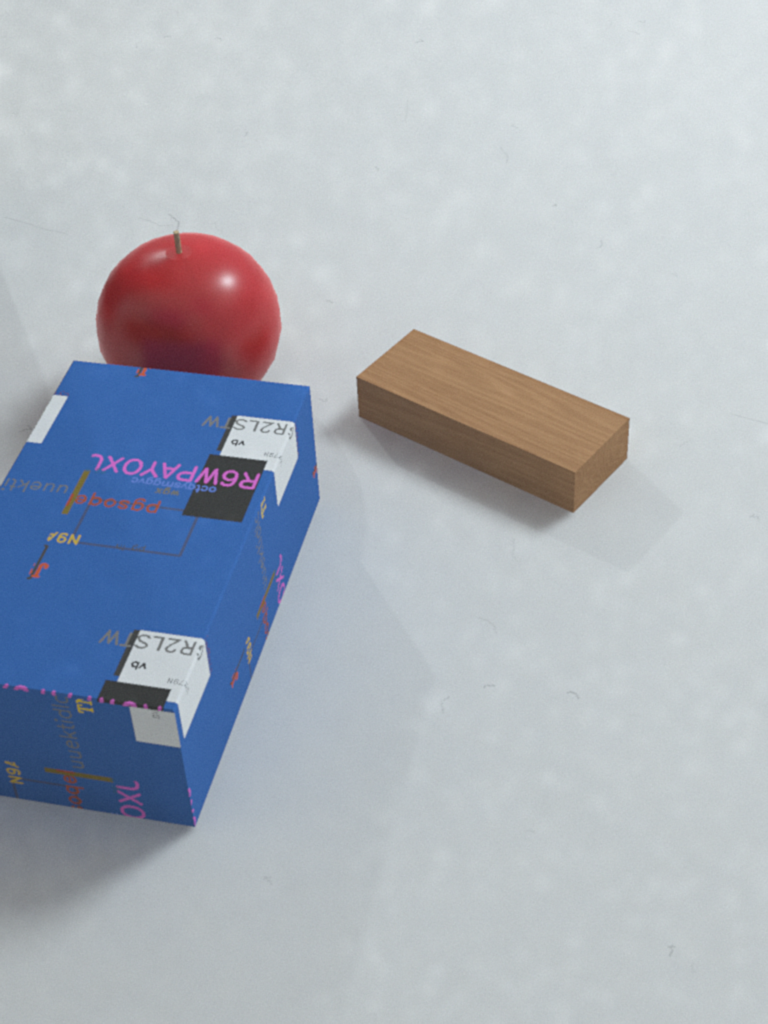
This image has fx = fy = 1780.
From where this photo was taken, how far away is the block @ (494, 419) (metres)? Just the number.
0.744
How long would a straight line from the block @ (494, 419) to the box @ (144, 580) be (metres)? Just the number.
0.188
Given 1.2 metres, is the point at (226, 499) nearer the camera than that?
yep
